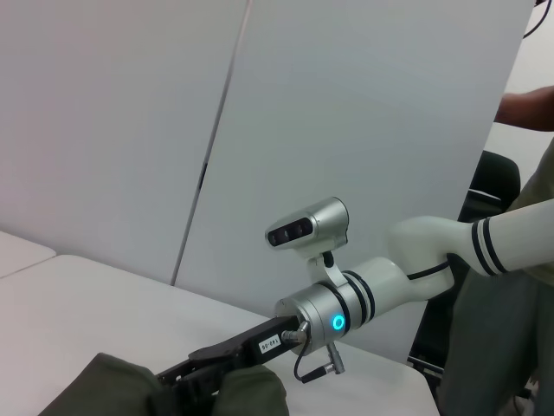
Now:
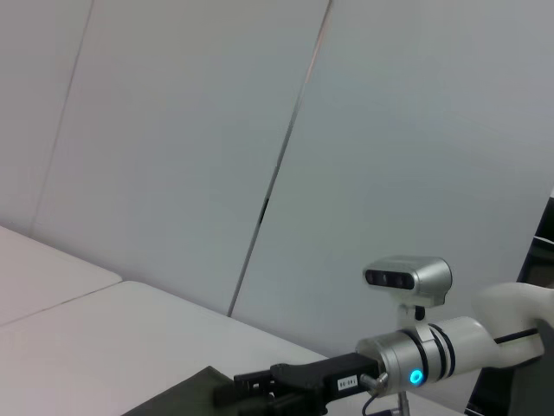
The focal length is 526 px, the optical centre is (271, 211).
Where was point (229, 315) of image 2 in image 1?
[173, 283]
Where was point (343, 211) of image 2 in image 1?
[283, 173]
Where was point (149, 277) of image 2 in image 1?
[86, 250]
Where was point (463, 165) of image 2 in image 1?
[399, 122]
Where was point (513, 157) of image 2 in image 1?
[447, 113]
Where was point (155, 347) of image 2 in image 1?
[93, 322]
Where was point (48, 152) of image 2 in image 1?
out of view
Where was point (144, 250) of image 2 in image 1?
[78, 222]
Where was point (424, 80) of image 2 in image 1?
[359, 36]
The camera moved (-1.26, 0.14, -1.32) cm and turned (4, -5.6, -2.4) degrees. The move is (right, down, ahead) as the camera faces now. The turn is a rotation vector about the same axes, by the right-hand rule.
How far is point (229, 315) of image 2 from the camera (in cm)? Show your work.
Match in image 1: (173, 283)
Lens distortion: small
Corrected for the turn = (173, 283) rotated by (-4, 5.6, 2.4) degrees = (221, 316)
Parallax in x = 221 - 229 = -8 px, too small to triangulate
Depth: about 84.0 cm
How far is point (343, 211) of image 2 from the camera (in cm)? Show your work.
Match in image 1: (283, 173)
Lens distortion: small
Corrected for the turn = (283, 173) rotated by (-4, 5.6, 2.4) degrees = (335, 211)
Parallax in x = 335 - 343 = -8 px, too small to triangulate
Depth: about 79.4 cm
